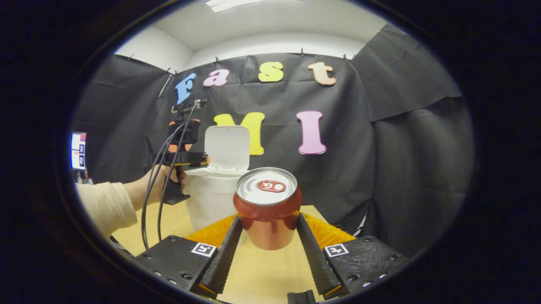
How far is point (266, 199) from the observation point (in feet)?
0.316

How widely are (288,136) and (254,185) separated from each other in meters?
0.718

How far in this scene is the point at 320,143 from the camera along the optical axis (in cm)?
75.7

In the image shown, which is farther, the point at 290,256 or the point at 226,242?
the point at 290,256

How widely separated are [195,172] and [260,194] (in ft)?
1.347

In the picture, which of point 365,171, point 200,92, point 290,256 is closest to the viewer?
point 290,256

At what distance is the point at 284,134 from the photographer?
0.806m

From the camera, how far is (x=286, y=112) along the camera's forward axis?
2.682 ft

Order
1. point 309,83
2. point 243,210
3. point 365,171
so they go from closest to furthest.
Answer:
point 243,210
point 365,171
point 309,83

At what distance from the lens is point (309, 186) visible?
78.2cm

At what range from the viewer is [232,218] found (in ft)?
0.404

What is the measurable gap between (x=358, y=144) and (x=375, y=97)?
393 millimetres

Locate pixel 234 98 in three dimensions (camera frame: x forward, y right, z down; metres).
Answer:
(0.860, -0.266, -0.475)

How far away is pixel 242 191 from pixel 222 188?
258 mm

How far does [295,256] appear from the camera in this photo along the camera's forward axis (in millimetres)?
319

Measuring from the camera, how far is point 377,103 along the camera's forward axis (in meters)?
0.595

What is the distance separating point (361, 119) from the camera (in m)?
0.709

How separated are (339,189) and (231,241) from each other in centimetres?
82.1

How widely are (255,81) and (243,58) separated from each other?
15.36 inches

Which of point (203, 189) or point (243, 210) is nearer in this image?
point (243, 210)

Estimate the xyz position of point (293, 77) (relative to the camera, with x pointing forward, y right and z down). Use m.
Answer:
(0.818, 0.159, -0.659)

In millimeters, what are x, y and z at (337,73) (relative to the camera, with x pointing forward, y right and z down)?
(734, 492, -707)

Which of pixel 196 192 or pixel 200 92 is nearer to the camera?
pixel 196 192
